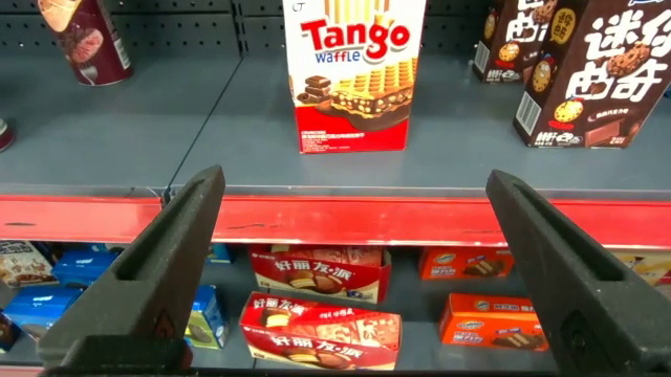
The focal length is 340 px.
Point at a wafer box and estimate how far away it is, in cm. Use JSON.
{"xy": [488, 320], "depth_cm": 54.8}
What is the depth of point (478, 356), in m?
0.59
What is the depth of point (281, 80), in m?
0.45
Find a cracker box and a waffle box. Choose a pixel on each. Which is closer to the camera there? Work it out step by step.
Cracker box: pixel (304, 333), depth ≈ 51.5 cm
Waffle box: pixel (352, 37), depth ≈ 27.2 cm
Depths: 27.2 < 51.5
Answer: waffle box
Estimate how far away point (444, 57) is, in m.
0.51
